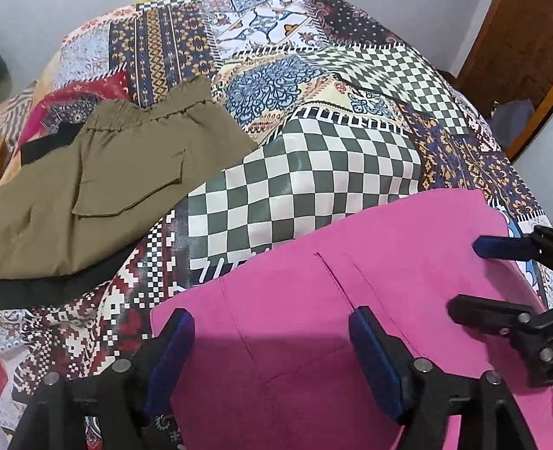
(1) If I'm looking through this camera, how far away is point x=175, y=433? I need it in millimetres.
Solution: roughly 92 mm
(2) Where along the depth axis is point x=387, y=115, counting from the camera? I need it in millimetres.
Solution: roughly 222 mm
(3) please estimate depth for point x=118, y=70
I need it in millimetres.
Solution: roughly 330 mm
